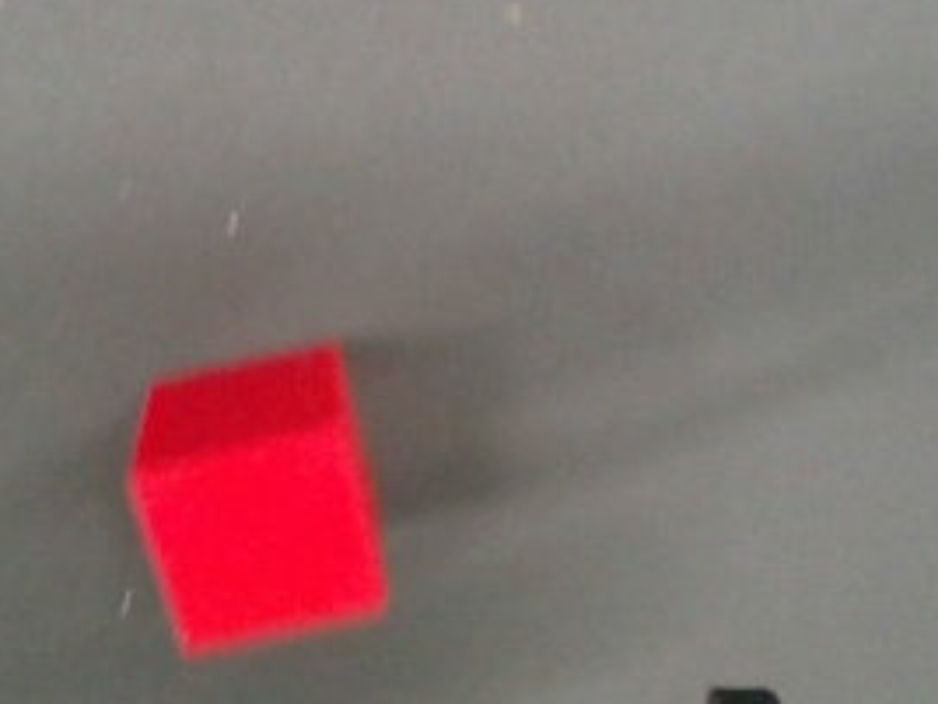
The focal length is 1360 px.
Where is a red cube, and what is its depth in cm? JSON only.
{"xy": [246, 481], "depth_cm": 21.4}
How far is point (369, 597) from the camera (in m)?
0.222
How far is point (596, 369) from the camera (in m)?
0.251
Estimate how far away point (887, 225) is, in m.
0.245
